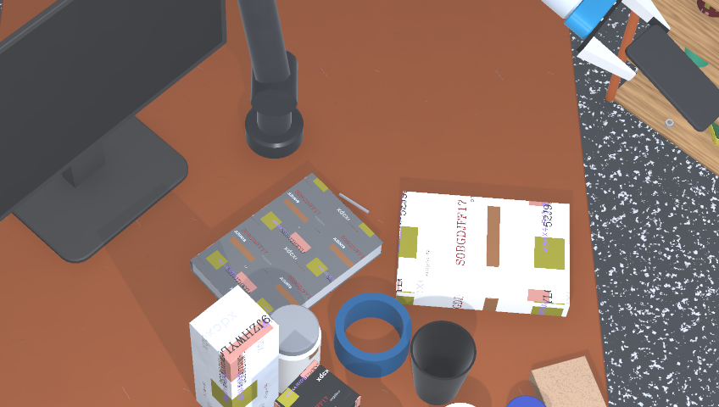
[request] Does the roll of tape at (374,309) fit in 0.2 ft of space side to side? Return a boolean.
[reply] false
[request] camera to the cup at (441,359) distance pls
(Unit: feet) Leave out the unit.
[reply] 6.8
